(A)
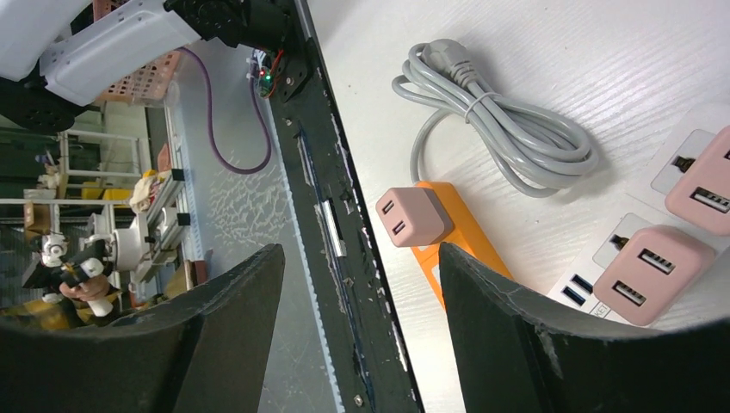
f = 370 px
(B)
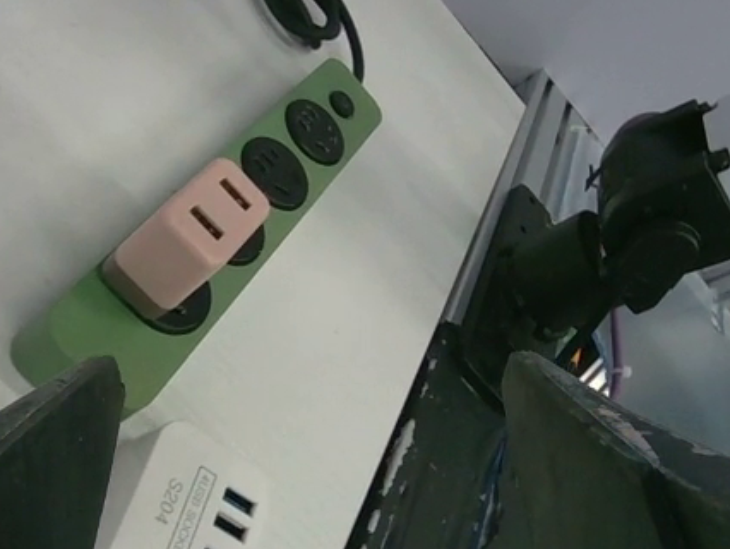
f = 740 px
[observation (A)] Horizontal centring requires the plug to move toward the left.
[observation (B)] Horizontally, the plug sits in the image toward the left.
